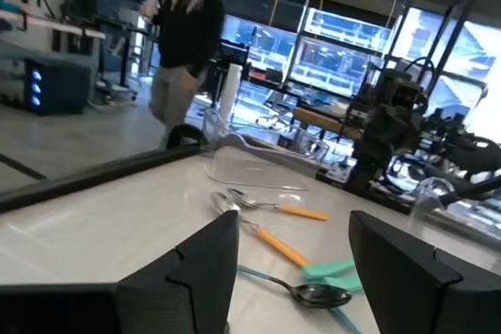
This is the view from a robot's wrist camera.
How far is the spoon located at (x=316, y=296) laterally from where the fingertips are?
=> 1.7 in right
In the approach direction, what's the distance between the fingertips and the spoon located at (x=316, y=296)?
=> 6.5 in
For the spoon located at (x=316, y=296), give the up-or-down offset from the gripper's boresight in the wrist image.
=> 7.2 in down
